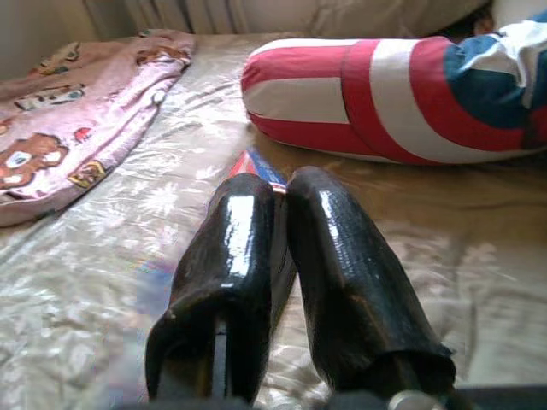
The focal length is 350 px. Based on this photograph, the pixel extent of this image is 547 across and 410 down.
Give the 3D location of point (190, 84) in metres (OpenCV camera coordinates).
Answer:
(-0.244, -0.363, 1.067)

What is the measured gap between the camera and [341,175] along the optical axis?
25.72 inches

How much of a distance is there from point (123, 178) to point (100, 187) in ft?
0.166

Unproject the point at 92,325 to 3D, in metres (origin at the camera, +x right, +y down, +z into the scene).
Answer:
(-0.253, 0.177, 0.493)

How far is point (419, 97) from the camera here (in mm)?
523

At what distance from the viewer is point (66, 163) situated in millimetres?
790

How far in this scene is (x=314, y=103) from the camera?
605 mm

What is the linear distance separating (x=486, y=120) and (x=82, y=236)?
2.321 ft

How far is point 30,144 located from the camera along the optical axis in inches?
34.91

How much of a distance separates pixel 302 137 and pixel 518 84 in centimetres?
34.5

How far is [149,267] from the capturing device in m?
0.559

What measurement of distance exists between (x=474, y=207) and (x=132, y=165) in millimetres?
694

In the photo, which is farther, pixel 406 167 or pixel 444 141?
pixel 406 167

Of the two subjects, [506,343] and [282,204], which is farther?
[506,343]

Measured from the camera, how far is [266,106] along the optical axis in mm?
670

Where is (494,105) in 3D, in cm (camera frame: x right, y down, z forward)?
(33.0, -14.1, 49.4)

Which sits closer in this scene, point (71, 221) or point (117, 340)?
point (117, 340)

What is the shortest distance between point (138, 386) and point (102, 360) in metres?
0.070

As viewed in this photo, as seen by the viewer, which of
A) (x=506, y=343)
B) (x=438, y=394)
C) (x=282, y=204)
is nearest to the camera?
(x=438, y=394)

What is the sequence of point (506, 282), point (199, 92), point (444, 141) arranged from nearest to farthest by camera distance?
point (506, 282), point (444, 141), point (199, 92)

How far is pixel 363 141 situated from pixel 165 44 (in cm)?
91.8

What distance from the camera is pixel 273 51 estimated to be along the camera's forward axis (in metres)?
0.669

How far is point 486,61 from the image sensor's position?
0.498m
